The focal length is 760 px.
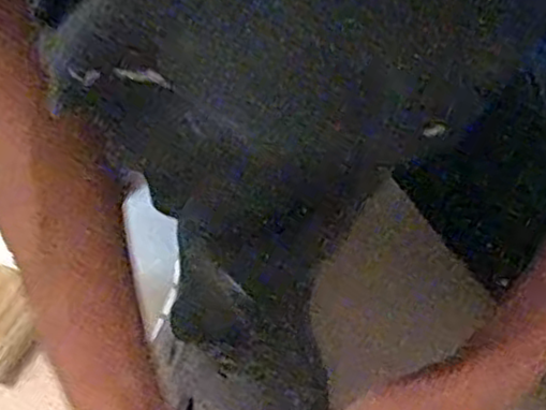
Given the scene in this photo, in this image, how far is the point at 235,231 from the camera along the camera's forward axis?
42.0 centimetres

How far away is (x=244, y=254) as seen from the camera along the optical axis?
16.56 inches

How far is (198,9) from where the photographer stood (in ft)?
1.291

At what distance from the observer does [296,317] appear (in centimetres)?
42.2

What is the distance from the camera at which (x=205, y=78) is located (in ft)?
1.328

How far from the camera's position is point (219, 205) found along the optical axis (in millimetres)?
416

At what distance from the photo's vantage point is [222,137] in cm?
41.5

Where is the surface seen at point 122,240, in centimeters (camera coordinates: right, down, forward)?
(-7.6, 1.9, 39.1)

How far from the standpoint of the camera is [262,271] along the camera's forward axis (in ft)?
1.386

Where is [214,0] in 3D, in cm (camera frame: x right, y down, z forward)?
(-3.0, -10.3, 39.7)

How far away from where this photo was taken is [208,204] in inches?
16.27
